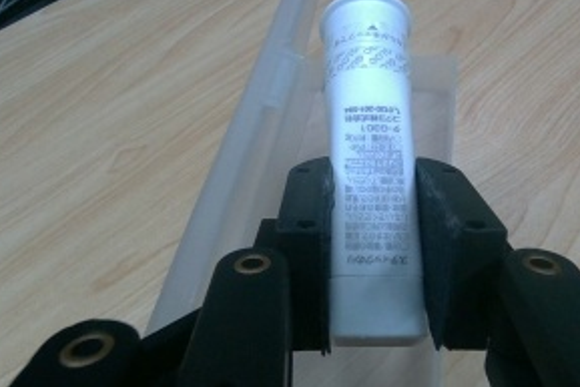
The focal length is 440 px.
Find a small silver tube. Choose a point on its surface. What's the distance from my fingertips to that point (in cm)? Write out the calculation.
Where the fingertips would meet: at (368, 211), depth ~ 11.4 cm
Small silver tube: at (368, 157), depth ~ 10.0 cm
Ahead = object depth - fingertip depth = 10.0 - 11.4 = -1.4 cm
Right of the fingertips ~ -0.1 cm
Down from the fingertips ~ -1.3 cm
Straight-line distance = sqrt(ahead**2 + right**2 + down**2) = sqrt((-1.4)**2 + (-0.1)**2 + (-1.3)**2) = 1.9 cm
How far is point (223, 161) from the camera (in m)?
0.09
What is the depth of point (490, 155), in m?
0.19
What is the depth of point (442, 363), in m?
0.14
